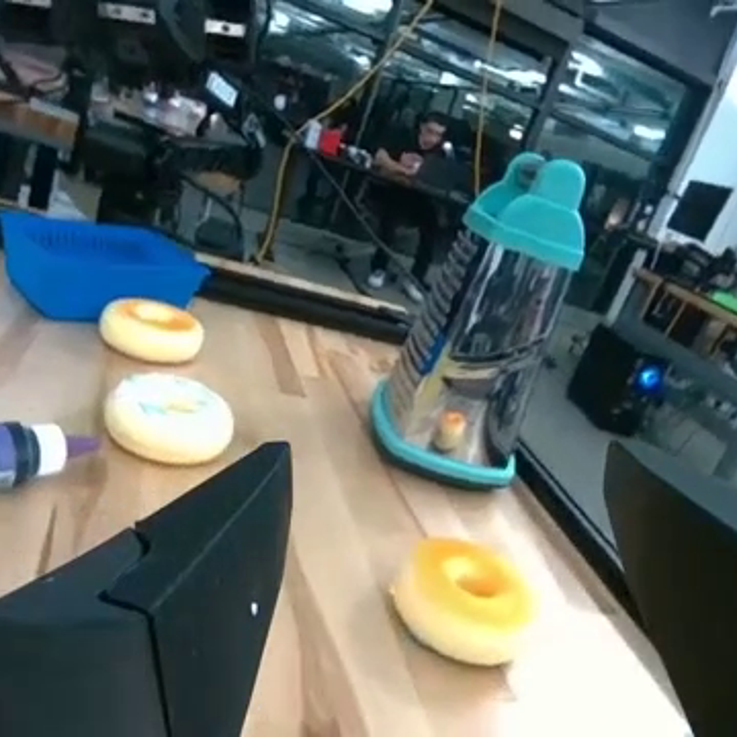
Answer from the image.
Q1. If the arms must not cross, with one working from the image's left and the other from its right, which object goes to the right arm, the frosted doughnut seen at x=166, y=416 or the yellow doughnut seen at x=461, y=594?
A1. the yellow doughnut

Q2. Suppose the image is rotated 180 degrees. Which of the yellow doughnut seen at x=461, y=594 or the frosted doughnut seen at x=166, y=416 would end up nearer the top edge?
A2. the yellow doughnut

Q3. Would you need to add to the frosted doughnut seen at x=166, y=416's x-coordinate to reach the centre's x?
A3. yes

